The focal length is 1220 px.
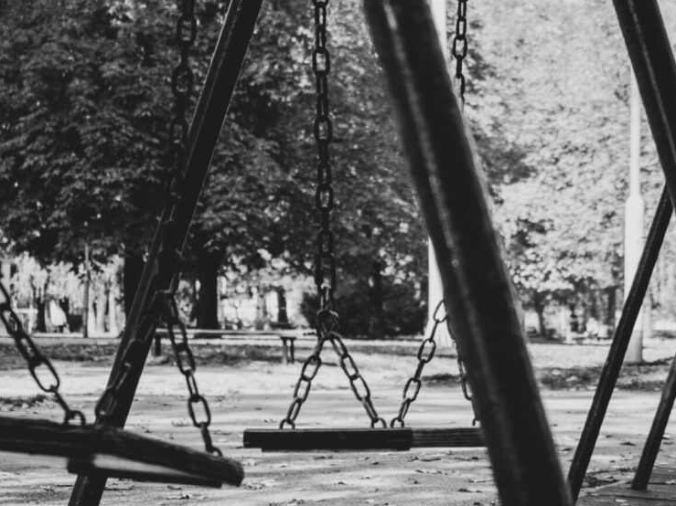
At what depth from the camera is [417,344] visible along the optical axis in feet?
94.8

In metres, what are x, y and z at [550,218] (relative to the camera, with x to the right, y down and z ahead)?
(5.32, -0.86, 30.37)

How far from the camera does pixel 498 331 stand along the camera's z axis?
5.83ft

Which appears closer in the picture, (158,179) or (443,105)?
(443,105)

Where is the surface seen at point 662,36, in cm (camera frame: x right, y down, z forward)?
(81, -54, 302)

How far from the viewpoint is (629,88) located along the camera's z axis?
27.5 m

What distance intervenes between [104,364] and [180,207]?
1642 cm

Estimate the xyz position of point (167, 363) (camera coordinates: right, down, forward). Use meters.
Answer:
(-2.79, 1.83, 20.15)

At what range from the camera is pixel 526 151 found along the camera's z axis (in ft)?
109

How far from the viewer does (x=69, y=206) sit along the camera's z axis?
2458cm

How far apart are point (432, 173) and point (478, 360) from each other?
0.94ft

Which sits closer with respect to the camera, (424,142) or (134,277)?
(424,142)

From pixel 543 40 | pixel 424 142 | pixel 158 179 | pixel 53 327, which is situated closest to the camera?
pixel 424 142

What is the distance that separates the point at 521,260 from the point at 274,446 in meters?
30.0

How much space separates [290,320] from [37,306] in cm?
1227

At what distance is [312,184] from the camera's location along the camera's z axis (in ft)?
87.8

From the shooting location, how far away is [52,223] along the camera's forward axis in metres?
24.8

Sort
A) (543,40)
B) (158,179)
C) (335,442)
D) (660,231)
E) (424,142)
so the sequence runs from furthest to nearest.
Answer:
(543,40)
(158,179)
(660,231)
(335,442)
(424,142)

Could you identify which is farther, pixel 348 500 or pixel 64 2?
pixel 64 2

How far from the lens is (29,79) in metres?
24.3

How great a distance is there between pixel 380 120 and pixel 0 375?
1388 cm

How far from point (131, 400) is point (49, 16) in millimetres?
22460

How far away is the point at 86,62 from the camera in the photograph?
957 inches
